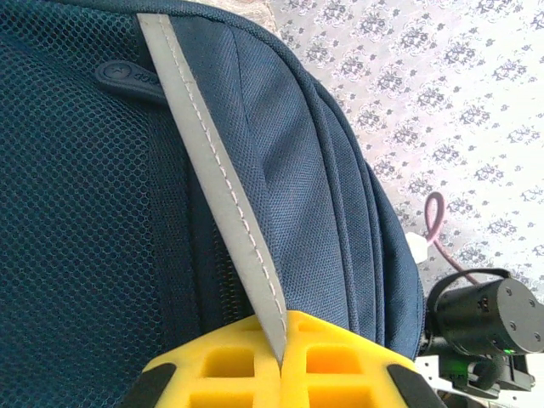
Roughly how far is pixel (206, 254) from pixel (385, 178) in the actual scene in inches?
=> 28.3
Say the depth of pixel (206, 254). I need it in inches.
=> 3.7
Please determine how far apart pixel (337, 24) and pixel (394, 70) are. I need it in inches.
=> 6.1
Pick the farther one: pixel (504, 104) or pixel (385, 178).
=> pixel (385, 178)
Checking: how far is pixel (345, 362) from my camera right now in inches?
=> 2.8
